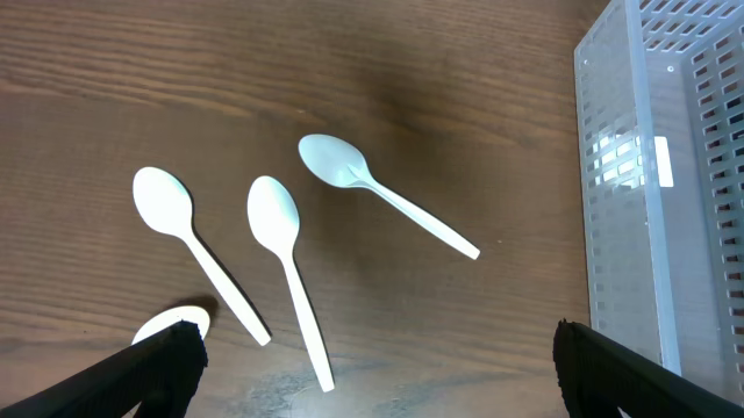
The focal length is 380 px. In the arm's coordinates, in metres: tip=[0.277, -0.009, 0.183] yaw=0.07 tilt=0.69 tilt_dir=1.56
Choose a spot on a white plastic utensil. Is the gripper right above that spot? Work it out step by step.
White plastic utensil: at (161, 193)
Where the gripper would land: (356, 313)
Offset right in the picture ≈ -0.153 m
Offset up in the picture ≈ 0.090 m
Picture right, in the arm's axes = (cos(yaw), sin(yaw)) = (cos(0.07), sin(0.07)) = (0.998, 0.070)
Picture up, in the arm's axes = (-sin(yaw), cos(yaw)) = (-0.070, 0.998)
Move = offset right * picture right + offset up * picture up = -0.153 * (0.998, 0.070) + 0.090 * (-0.070, 0.998) = (-0.159, 0.079) m
Target = tip + move = (0.277, -0.009) + (-0.159, 0.079) = (0.118, 0.070) m
Length of the move = sqrt((-0.159)^2 + 0.079^2) = 0.178 m
Lined up (within 0.02 m)? 0.178 >= 0.02, so no
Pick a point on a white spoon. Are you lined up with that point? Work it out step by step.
White spoon: at (331, 157)
Where the gripper would land: (356, 313)
Offset right in the picture ≈ -0.022 m
Offset up in the picture ≈ 0.122 m
Picture right, in the arm's axes = (cos(yaw), sin(yaw)) = (cos(0.07), sin(0.07)) = (0.998, 0.070)
Picture up, in the arm's axes = (-sin(yaw), cos(yaw)) = (-0.070, 0.998)
Move = offset right * picture right + offset up * picture up = -0.022 * (0.998, 0.070) + 0.122 * (-0.070, 0.998) = (-0.030, 0.120) m
Target = tip + move = (0.277, -0.009) + (-0.030, 0.120) = (0.247, 0.111) m
Length of the move = sqrt((-0.030)^2 + 0.120^2) = 0.124 m
Lined up (within 0.02 m)? 0.124 >= 0.02, so no
